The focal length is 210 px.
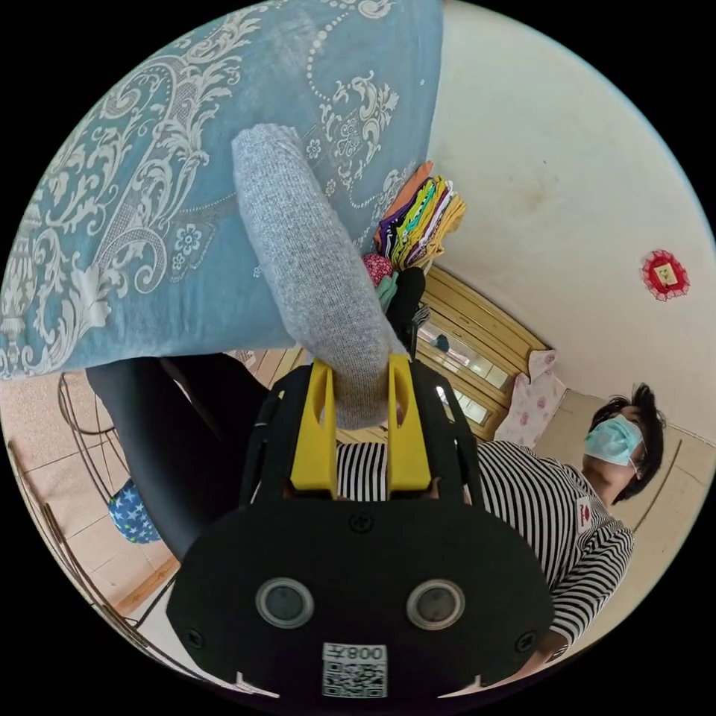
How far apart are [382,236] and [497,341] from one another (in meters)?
1.748

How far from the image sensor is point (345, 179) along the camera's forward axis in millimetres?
419

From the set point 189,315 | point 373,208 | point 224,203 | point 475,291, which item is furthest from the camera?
point 475,291

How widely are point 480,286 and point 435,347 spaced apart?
2.540ft

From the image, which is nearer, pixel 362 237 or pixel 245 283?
pixel 245 283

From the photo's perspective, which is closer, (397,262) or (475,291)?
(397,262)

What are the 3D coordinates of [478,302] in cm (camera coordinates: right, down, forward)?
(123.1, -65.2, 192.2)

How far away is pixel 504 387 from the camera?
1959 mm

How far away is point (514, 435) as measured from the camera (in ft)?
5.994

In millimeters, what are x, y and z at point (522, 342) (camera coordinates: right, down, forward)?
(1769, -244, 1872)

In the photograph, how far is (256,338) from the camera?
531 mm

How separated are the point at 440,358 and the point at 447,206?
1511mm

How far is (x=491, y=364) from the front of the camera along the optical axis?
1.978m

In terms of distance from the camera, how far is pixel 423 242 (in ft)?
2.674

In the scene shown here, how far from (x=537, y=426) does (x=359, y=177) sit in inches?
105.31

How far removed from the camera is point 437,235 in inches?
32.14

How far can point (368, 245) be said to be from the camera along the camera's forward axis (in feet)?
2.847

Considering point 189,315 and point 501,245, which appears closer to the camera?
point 189,315

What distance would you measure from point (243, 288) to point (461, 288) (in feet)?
6.933

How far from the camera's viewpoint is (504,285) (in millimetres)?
1472

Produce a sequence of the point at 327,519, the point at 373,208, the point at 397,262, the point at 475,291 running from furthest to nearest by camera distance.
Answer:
the point at 475,291
the point at 397,262
the point at 373,208
the point at 327,519

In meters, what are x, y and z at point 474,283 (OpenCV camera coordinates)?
(1.120, -0.801, 1.779)

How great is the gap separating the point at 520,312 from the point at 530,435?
1.345 meters
